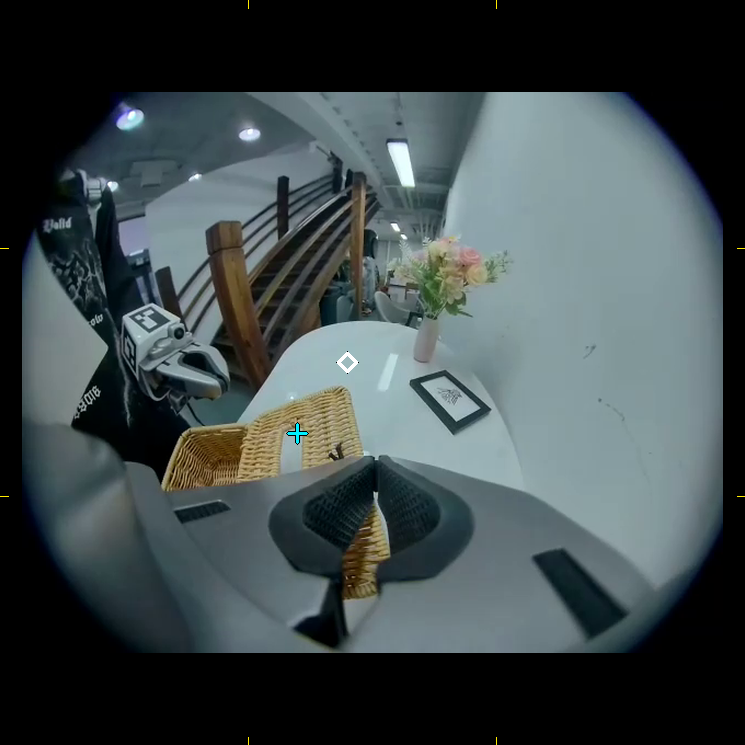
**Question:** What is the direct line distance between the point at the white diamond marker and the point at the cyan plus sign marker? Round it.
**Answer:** about 0.24 m

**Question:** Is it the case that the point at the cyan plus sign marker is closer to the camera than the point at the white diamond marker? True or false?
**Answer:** true

